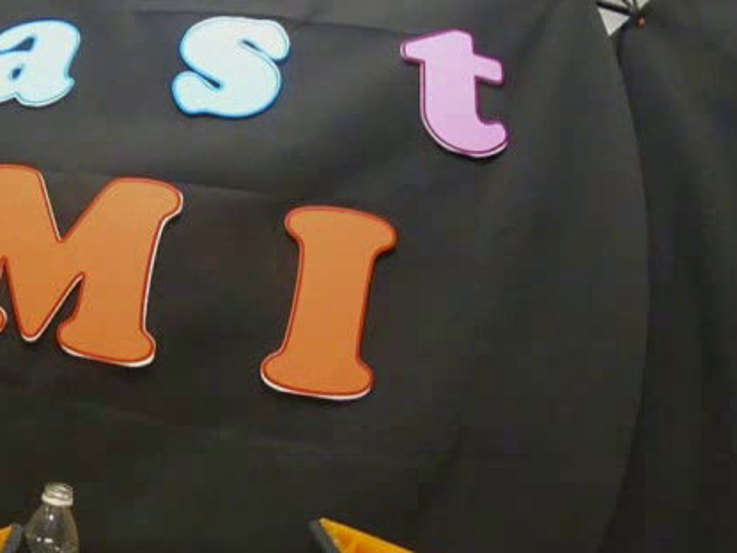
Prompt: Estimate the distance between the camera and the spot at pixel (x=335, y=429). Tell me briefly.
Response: Somewhere near 78.6 centimeters.

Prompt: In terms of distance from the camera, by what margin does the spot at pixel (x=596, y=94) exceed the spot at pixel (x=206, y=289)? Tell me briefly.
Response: Roughly 19.7 centimeters.

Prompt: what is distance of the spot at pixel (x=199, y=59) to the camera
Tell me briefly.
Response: It's roughly 87.5 centimeters from the lens.

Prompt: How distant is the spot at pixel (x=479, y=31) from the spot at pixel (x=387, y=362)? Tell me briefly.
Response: Best guess: 71.2 centimeters.

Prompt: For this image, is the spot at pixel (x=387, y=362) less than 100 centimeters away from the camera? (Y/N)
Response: Y

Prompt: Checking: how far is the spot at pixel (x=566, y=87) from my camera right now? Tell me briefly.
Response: The spot at pixel (x=566, y=87) sits about 98.3 centimeters away.

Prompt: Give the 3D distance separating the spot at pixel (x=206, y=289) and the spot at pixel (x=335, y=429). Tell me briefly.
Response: Roughly 29.5 centimeters in a straight line.

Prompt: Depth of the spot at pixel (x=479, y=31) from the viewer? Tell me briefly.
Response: 99.6 centimeters.

